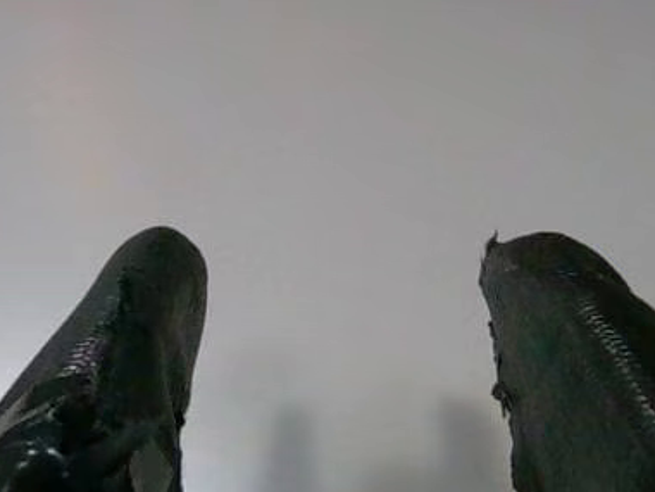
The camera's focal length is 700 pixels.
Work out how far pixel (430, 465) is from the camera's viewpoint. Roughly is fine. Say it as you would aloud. twenty-two centimetres
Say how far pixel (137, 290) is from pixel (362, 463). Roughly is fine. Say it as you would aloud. fifteen centimetres
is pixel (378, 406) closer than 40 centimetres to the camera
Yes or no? yes
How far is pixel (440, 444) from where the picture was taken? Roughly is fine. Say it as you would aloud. twenty-two centimetres
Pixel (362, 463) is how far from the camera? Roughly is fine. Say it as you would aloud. twenty-two centimetres
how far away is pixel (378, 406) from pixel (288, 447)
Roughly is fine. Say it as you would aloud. three centimetres
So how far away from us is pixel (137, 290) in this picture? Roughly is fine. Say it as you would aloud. eight centimetres
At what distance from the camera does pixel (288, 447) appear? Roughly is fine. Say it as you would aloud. twenty-two centimetres
